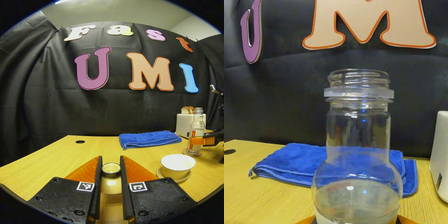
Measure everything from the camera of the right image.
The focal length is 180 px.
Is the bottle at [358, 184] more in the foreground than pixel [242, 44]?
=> yes
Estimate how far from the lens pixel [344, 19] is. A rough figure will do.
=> around 43 centimeters
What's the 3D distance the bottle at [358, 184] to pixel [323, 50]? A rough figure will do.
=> around 46 centimeters
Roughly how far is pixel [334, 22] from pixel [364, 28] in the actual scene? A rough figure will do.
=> around 9 centimeters
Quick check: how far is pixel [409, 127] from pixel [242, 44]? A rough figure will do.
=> around 69 centimeters
